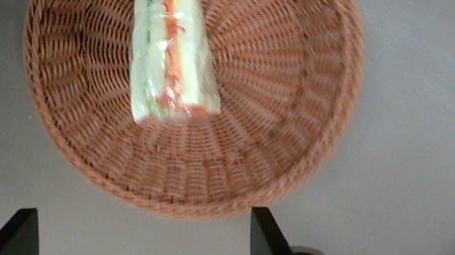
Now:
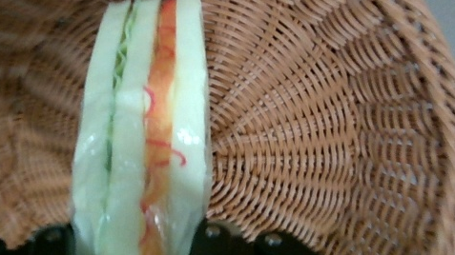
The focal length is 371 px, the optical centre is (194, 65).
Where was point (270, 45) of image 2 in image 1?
out of view
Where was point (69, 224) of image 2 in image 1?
on the gripper
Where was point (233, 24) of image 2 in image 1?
out of view
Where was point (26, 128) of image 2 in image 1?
[91, 61]
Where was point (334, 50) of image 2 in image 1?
out of view
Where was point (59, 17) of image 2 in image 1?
out of view
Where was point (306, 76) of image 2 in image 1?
out of view
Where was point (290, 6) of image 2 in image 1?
out of view
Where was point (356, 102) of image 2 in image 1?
out of view
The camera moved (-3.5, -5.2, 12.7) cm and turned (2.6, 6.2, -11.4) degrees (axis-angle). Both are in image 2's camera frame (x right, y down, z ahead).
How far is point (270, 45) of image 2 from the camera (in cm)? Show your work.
Match in image 1: out of view, so can't triangulate
Depth ≈ 21.7 cm
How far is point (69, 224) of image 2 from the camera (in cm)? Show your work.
Match in image 1: it moves with the camera, so can't triangulate
Depth ≈ 13.1 cm
